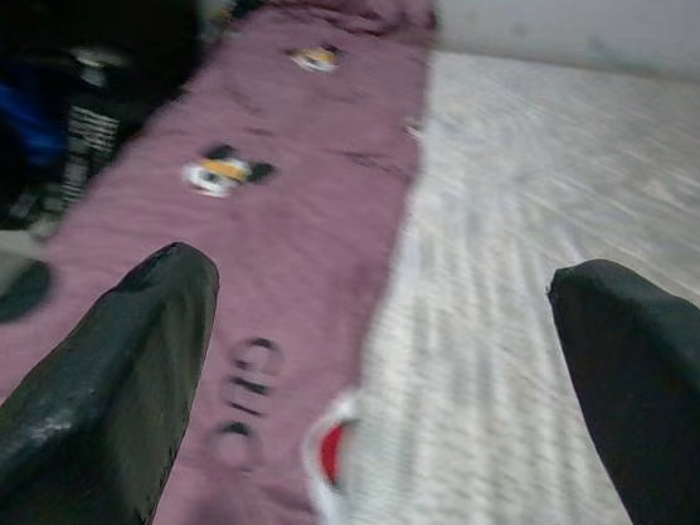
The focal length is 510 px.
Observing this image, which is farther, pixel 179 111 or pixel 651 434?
pixel 179 111

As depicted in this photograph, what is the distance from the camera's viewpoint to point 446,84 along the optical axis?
110.6 centimetres

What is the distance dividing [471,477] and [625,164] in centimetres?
67.9

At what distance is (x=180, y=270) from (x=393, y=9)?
1.222 metres

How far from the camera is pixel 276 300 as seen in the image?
557 mm

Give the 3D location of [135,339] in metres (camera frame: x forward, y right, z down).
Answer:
(0.066, -0.028, 0.010)

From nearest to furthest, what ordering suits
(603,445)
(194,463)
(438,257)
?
(603,445) → (194,463) → (438,257)

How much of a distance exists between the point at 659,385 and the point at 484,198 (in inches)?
29.37

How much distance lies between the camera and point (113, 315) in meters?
0.069

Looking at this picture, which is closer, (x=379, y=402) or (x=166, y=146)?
(x=379, y=402)

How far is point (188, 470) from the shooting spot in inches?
14.20

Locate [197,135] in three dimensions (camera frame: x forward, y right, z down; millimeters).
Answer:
(823, -248, -205)

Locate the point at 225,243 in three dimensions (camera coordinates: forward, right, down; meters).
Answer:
(0.629, -0.153, -0.023)

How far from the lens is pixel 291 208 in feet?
2.262

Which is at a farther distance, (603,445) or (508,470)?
(508,470)

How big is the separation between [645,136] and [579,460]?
29.42 inches

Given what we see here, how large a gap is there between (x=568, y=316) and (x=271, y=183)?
0.665 m

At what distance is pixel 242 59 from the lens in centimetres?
103.3

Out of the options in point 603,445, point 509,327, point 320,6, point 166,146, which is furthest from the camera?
point 320,6

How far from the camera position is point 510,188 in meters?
0.817

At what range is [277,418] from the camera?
0.452 m

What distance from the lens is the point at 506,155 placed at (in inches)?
35.11

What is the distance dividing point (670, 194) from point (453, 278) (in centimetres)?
45.4
